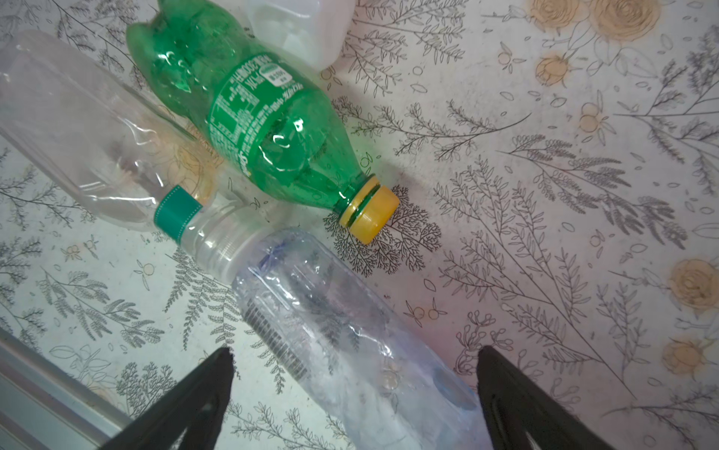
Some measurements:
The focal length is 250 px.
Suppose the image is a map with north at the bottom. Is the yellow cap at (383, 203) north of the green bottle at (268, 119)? yes
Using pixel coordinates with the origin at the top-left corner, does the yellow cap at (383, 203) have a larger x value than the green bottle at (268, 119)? yes
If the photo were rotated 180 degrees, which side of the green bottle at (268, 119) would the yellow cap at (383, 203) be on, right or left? left
